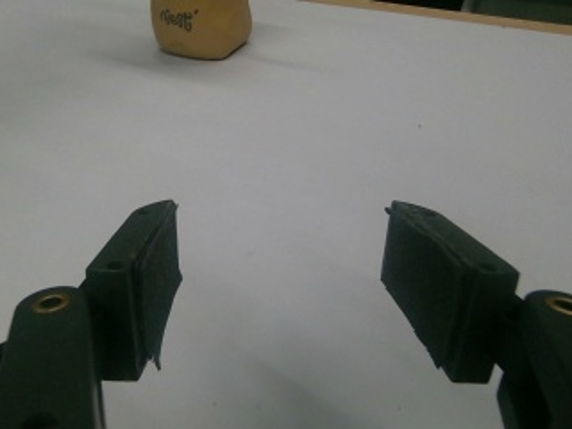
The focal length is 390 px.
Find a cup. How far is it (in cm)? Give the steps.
Pixel: (201, 27)
Edge pixels: (154, 30), (251, 30)
Apparent size = 251 - 154 = 97 px
Real size ~ 8.0 cm
Distance from the camera = focal length * real size / apparent size = 390 * 8.0 / 97 = 32.2 cm
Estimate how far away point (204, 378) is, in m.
0.14
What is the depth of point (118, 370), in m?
0.07
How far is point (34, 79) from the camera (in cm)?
31.6
